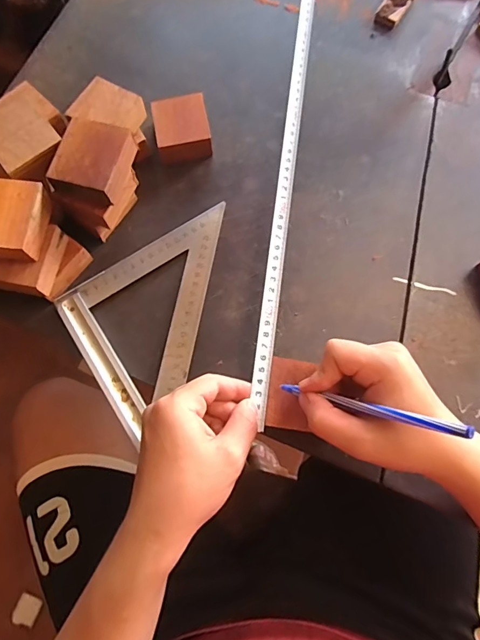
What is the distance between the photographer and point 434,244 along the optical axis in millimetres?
422

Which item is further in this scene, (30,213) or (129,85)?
(129,85)

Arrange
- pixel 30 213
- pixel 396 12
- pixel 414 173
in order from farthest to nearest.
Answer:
pixel 396 12 > pixel 414 173 > pixel 30 213

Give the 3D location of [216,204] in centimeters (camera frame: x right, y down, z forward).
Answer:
(-2.5, -11.9, 42.8)

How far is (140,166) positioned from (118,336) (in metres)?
0.184

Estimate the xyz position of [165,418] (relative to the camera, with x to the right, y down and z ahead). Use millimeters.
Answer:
(-52, 68, 297)

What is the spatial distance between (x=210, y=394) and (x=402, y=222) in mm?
260

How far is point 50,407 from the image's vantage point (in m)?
0.613

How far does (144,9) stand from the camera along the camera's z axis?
496mm

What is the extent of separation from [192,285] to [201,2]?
0.375 meters

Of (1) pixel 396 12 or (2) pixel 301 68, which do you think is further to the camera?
(1) pixel 396 12

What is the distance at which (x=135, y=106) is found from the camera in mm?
398

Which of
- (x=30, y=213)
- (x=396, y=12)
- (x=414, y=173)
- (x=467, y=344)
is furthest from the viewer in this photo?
(x=396, y=12)

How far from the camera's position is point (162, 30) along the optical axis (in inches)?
19.34

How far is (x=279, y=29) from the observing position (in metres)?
0.485

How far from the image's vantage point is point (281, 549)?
511 mm

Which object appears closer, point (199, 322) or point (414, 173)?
point (199, 322)

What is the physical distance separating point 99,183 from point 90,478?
1.177ft

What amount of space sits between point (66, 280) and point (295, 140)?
0.257m

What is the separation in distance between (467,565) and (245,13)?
672mm

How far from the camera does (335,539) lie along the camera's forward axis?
0.503 m

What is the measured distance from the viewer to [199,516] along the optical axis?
28.5 cm

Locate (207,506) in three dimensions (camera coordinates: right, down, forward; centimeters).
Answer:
(-2.2, 12.2, 28.5)
